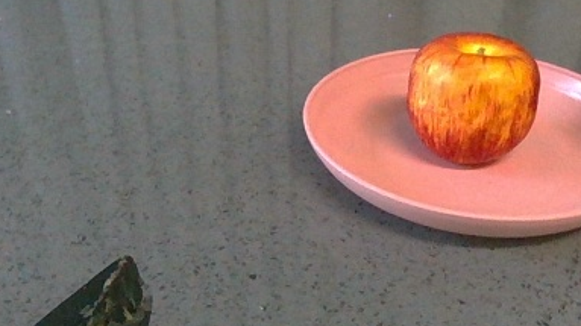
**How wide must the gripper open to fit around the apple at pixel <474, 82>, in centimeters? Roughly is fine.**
Around 7 cm.

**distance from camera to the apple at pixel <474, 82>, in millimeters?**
Around 302 mm.

